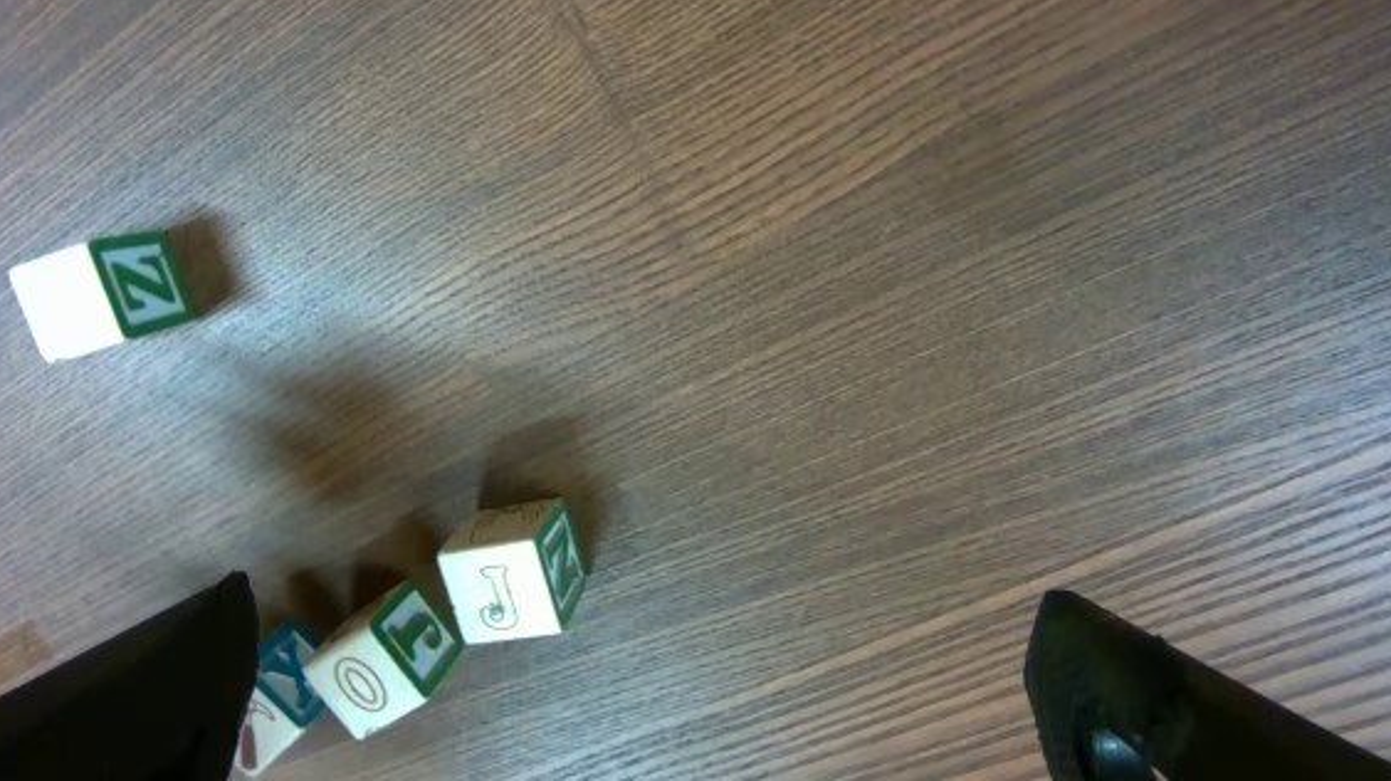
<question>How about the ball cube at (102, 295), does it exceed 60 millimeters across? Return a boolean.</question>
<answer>False</answer>
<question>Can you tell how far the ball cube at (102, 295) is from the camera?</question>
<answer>224 millimeters</answer>
